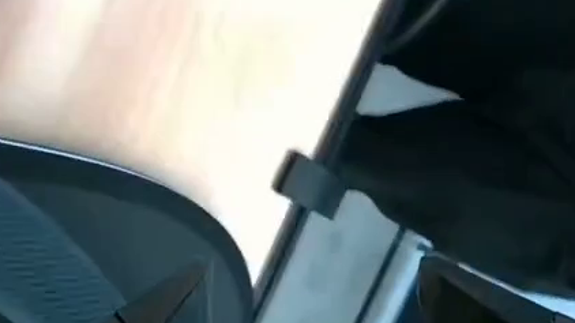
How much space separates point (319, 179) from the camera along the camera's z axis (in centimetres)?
24.1

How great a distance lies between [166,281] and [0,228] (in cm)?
5.5

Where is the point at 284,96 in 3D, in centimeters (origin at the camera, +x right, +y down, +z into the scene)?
(-0.2, -3.2, 22.0)

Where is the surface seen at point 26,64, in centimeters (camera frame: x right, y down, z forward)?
(-8.3, -3.1, 14.1)

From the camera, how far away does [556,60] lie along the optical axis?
54.1 centimetres

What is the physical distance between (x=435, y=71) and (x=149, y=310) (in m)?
0.63

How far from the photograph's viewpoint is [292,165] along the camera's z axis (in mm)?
229

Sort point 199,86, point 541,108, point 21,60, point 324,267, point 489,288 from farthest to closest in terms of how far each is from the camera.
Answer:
point 324,267, point 541,108, point 199,86, point 21,60, point 489,288

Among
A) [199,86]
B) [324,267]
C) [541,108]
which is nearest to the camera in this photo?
[199,86]

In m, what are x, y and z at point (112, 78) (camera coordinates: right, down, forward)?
(-0.063, -0.030, 0.161)

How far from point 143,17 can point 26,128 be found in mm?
57

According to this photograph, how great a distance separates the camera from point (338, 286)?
63.42 inches

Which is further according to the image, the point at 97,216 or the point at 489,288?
the point at 97,216

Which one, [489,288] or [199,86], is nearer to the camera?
[489,288]

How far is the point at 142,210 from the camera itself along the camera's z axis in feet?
0.55

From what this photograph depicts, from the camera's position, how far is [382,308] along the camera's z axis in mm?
1751

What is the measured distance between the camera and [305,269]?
4.794 feet

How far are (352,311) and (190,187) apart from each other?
1661 millimetres

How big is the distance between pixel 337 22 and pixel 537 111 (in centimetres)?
43.9

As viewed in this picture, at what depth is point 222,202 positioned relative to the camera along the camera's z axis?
207mm

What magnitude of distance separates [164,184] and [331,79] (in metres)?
0.11

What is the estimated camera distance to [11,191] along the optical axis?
0.383ft

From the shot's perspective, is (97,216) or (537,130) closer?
(97,216)
